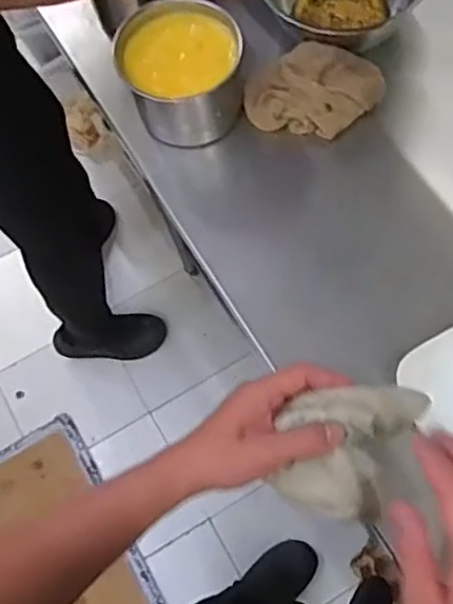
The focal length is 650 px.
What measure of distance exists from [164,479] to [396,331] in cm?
44.3

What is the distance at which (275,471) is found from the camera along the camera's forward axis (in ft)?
1.67

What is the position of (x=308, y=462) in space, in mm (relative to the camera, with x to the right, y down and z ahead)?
(66, 129, 508)

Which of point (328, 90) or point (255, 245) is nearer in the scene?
point (328, 90)

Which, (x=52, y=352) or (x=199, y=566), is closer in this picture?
(x=199, y=566)

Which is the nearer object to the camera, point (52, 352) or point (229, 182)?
point (229, 182)

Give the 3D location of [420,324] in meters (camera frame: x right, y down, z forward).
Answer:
(0.251, 0.029, 0.813)

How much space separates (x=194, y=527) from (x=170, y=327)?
49.3 centimetres

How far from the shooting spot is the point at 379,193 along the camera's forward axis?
0.84m

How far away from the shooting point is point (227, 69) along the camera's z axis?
808 millimetres

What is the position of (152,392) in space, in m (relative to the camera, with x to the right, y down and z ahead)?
(-0.182, 0.229, 1.631)

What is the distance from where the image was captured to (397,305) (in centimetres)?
83.4

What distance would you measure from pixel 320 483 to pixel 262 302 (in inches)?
17.68

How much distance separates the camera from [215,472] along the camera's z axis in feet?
1.65

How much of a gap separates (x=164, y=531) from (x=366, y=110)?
1.05 metres

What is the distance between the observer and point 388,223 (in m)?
0.84

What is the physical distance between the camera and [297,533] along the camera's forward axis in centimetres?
143.1

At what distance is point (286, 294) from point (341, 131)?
23.1cm

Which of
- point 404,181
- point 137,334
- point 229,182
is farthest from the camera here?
point 137,334

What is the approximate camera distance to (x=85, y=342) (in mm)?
1635

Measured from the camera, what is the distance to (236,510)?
1480 millimetres

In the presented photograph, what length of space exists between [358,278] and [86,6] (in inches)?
21.69

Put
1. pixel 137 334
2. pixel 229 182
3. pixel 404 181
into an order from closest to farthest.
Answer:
pixel 404 181 → pixel 229 182 → pixel 137 334
